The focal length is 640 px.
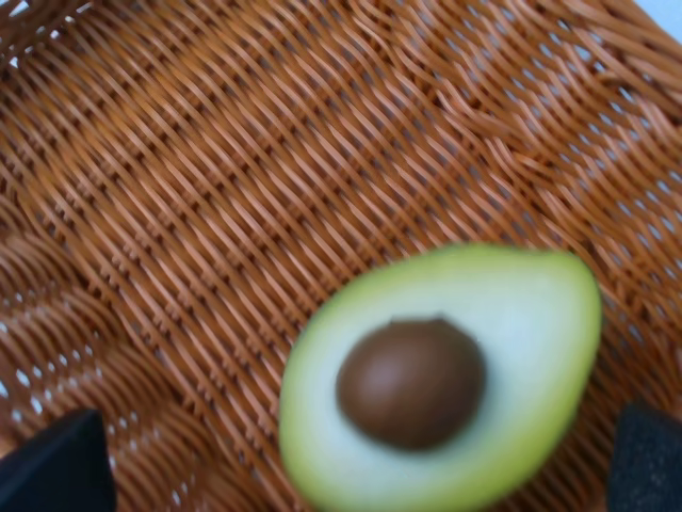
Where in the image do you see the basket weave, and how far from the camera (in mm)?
[214,160], 215 mm

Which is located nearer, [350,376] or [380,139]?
[350,376]

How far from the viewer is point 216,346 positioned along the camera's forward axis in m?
0.201

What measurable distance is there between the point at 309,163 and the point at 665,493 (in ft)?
0.481

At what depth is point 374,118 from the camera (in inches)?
8.58

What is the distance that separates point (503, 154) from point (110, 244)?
13.0 centimetres

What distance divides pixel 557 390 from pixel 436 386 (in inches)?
1.25

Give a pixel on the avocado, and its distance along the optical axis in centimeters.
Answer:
[448,373], 15.2 centimeters

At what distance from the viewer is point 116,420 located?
0.583ft

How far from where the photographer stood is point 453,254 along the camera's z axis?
0.568 feet

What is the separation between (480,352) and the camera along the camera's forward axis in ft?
0.521

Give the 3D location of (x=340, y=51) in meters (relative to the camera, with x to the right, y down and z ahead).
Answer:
(0.000, -0.072, 0.221)

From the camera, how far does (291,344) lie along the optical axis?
20.4 centimetres

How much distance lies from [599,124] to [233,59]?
0.394ft

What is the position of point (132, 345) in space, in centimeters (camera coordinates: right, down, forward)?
(-6.5, 2.7, 20.3)

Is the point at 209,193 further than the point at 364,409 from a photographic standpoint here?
Yes

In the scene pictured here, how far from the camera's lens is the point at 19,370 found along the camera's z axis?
0.165m

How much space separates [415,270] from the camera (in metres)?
0.171

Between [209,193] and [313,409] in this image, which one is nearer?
[313,409]
